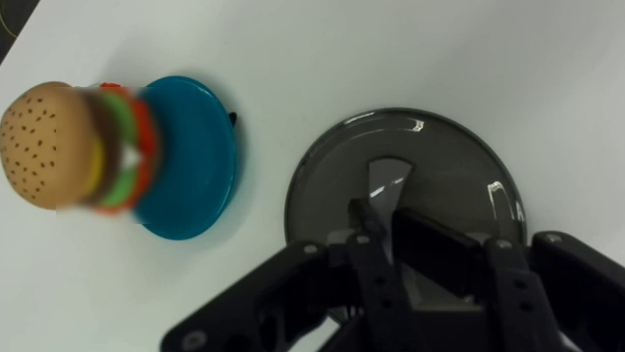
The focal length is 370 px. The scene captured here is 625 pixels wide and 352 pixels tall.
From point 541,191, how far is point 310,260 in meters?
0.11

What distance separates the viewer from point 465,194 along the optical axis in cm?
16.6

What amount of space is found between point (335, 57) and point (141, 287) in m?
0.20

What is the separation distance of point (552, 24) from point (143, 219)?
243 millimetres

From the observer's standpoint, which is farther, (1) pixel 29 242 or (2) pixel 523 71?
(1) pixel 29 242

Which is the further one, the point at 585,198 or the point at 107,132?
the point at 107,132

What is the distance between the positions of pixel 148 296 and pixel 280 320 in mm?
187

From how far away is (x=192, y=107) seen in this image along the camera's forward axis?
0.22 m

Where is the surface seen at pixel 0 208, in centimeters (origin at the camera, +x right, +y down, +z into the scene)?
(-27.1, 2.8, 32.3)

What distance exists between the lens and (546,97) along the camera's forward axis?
0.16m

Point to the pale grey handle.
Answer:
[389, 180]

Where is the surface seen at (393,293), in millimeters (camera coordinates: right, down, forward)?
(20, 30, 93)

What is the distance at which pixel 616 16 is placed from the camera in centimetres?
14.7

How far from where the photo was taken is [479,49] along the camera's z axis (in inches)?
6.56

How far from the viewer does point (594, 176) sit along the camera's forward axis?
5.94 inches

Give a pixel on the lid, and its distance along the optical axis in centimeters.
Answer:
(438, 188), 17.0 centimeters

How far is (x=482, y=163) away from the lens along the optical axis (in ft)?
0.54

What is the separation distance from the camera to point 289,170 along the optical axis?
0.678 ft

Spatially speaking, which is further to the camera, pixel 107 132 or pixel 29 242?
pixel 29 242
